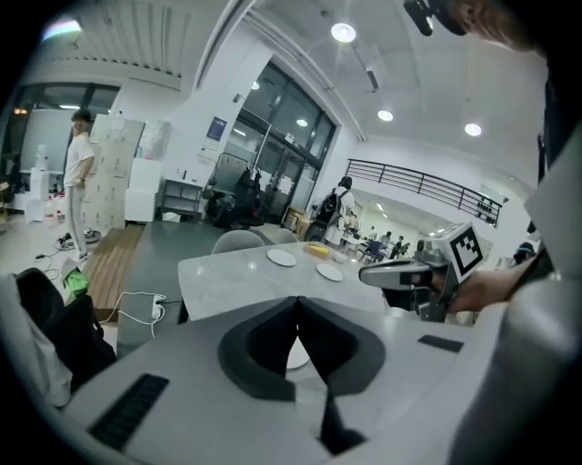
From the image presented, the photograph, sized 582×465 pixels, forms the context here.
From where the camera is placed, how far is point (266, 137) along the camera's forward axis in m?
3.218

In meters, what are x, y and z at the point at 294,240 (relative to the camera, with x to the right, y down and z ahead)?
(0.007, 0.081, 1.135)

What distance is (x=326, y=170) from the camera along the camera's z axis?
186.86 inches

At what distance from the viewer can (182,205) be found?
7.506 ft

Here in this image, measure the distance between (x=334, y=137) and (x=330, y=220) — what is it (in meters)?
4.510

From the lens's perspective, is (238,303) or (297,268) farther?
(297,268)

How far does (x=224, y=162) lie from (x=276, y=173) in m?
1.641

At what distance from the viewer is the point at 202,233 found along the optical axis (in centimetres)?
217.5

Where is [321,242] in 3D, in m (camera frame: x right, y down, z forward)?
(0.405, 0.166, 1.940)

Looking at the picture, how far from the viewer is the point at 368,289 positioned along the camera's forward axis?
0.675 meters

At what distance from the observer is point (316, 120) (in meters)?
3.985

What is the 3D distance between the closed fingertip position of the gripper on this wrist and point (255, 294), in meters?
0.342

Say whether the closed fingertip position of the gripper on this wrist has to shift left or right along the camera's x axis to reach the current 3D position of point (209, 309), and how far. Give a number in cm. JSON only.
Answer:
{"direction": "left", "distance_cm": 21.4}

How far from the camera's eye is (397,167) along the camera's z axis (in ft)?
12.751

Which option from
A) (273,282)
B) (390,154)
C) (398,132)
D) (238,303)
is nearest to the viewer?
(238,303)

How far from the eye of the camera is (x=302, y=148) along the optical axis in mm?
4030

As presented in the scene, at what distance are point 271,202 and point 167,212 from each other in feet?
9.143

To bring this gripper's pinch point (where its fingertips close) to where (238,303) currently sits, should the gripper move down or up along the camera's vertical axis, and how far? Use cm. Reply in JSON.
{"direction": "down", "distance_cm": 14.8}

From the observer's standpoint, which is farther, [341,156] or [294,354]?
[341,156]

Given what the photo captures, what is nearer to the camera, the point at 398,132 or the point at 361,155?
the point at 398,132

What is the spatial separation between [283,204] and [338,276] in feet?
13.214

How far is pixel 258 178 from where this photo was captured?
3065mm

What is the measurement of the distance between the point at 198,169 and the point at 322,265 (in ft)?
9.723

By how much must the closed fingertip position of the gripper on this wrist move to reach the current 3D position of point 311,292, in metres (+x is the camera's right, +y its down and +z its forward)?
(0.063, 0.191, 0.394)

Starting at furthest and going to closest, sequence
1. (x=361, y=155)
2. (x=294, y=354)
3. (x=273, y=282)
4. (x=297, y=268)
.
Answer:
1. (x=361, y=155)
2. (x=297, y=268)
3. (x=273, y=282)
4. (x=294, y=354)

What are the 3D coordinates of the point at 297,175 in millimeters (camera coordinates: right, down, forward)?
(153, -1860, 4437)

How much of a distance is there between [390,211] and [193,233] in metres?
6.496
